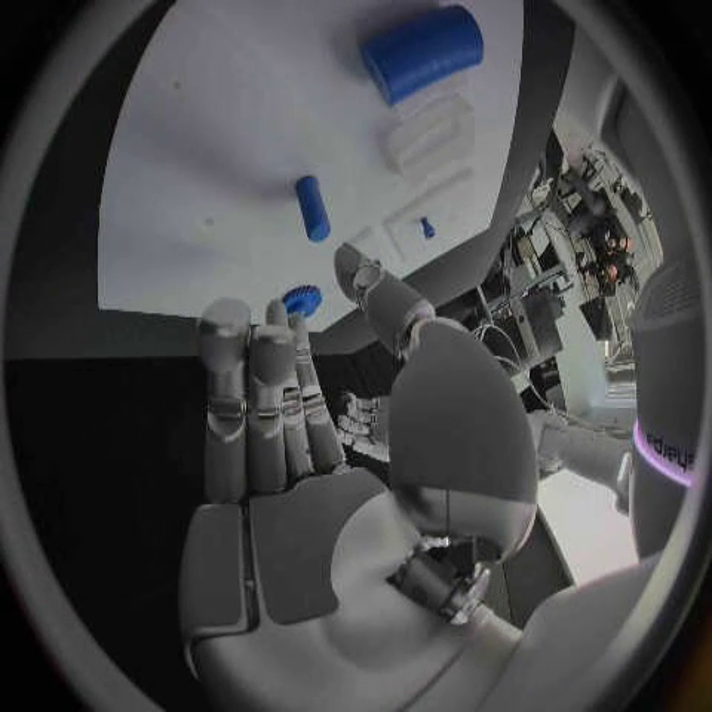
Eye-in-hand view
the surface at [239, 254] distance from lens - 158mm
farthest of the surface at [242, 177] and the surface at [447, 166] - The surface at [447, 166]
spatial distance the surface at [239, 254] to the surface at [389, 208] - 154mm
